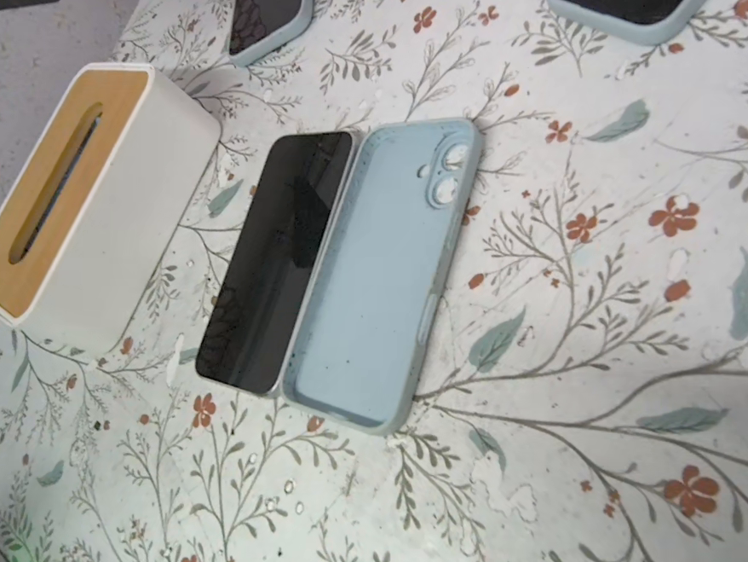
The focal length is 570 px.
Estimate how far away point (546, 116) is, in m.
0.276
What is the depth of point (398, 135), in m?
0.321
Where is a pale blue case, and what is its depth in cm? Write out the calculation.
Location: (378, 286)
Edge pixels: (338, 419), (423, 122)
Apparent size = √((423 − 338)² + (419 − 122)²) = 309 px
Actual size ≈ 15.4 cm
Depth = focal length × actual size ÷ apparent size = 570 × 15.4 ÷ 309 = 28.4 cm
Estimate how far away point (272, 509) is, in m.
0.275
